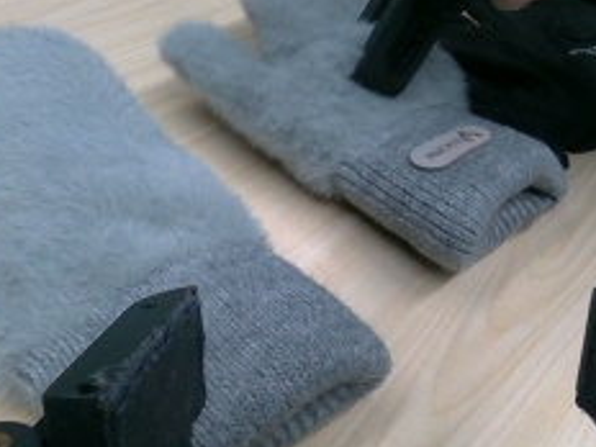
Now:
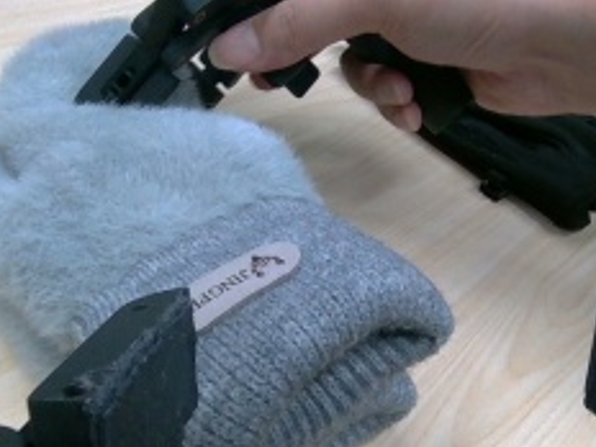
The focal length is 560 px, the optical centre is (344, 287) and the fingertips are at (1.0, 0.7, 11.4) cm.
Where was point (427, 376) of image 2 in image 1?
[403, 338]
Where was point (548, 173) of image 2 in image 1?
[524, 115]
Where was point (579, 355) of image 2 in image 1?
[563, 306]
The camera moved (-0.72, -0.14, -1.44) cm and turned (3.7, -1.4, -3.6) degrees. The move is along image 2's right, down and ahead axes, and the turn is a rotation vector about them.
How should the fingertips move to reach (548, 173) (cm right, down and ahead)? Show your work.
Match in image 1: (524, 115)
Lens distortion: small
Corrected for the turn = (524, 115) rotated by (-3.7, 1.4, 3.6) degrees = (545, 164)
Shift in y = 164 - 173 = -9 px, too small to triangulate
Depth ≈ 29.6 cm
Right of the camera = (x - centre x) × depth / focal length = (548 - 344) × 29.6 / 560 = 10.8 cm
Down from the camera = (y - centre y) × depth / focal length = (173 - 287) × 29.6 / 560 = -6.0 cm
From the fingertips = (right, down, depth) - fingertips = (10.8, -6.0, 29.6) - (1.0, 0.7, 11.4) = (9.8, -6.7, 18.2) cm
Between the fingers? no
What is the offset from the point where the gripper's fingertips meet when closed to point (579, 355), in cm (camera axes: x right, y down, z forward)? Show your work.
Match in image 1: (563, 306)
Lens distortion: small
Corrected for the turn = (563, 306) rotated by (-3.7, 1.4, 3.6) degrees = (577, 357)
Shift in x = 577 - 579 = -2 px, too small to triangulate
Depth ≈ 22.7 cm
Right of the camera = (x - centre x) × depth / focal length = (579 - 344) × 22.7 / 560 = 9.5 cm
Down from the camera = (y - centre y) × depth / focal length = (355 - 287) × 22.7 / 560 = 2.8 cm
From the fingertips = (right, down, depth) - fingertips = (9.5, 2.8, 22.7) - (1.0, 0.7, 11.4) = (8.5, 2.1, 11.3) cm
Between the fingers? no
